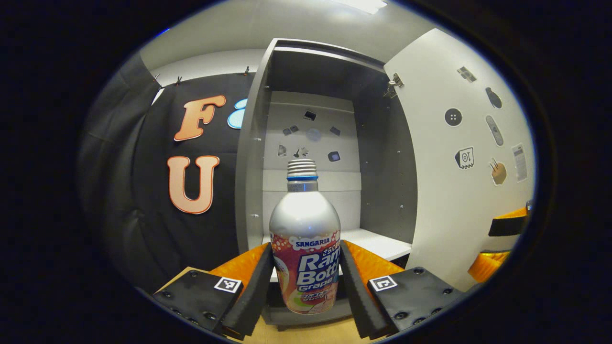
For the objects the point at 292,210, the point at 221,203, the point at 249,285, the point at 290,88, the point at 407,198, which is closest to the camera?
the point at 249,285

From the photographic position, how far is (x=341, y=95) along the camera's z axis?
0.59 m

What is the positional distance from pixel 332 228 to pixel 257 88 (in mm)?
261

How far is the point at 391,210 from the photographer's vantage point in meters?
0.39

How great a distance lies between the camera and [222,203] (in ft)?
2.02

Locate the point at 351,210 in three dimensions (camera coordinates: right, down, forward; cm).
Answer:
(15.8, 15.1, 55.2)

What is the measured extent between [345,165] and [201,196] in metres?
0.67

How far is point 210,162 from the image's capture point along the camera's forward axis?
2.068ft

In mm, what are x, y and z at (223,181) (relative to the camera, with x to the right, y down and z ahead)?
(-392, 33, 632)

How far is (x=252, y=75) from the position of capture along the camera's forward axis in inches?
30.48

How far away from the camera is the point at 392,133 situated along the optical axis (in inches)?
15.47

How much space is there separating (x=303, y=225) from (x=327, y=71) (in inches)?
20.66

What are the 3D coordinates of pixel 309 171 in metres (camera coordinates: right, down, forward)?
(0.000, -0.003, 0.117)

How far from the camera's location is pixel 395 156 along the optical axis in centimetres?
38.7

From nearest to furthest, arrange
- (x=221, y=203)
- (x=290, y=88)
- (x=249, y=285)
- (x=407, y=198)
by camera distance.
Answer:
(x=249, y=285), (x=407, y=198), (x=290, y=88), (x=221, y=203)

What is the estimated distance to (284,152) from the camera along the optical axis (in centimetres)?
53.2

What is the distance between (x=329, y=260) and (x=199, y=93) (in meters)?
1.13

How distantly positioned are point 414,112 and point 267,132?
0.48 meters

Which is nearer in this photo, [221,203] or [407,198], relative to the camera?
[407,198]

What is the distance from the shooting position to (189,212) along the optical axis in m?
0.57

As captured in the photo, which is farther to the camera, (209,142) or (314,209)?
(209,142)

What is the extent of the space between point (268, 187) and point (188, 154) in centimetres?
52.2

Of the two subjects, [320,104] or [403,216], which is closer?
[403,216]
